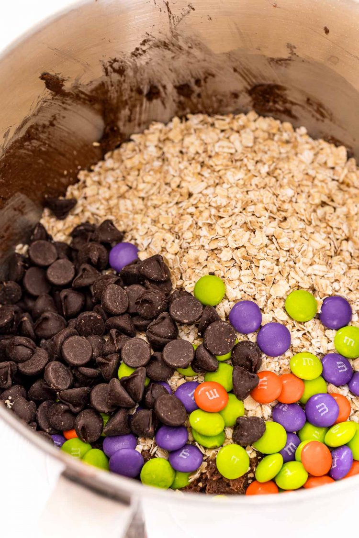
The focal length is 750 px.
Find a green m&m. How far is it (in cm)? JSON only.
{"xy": [232, 461], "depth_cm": 27.6}
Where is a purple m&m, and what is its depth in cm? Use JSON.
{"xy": [274, 339], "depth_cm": 29.5}
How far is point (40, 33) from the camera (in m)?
0.291
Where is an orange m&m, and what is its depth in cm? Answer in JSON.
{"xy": [211, 396], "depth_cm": 28.1}
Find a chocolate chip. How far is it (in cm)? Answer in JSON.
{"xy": [219, 338], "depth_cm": 29.3}
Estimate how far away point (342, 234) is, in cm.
32.2
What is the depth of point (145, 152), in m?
0.348
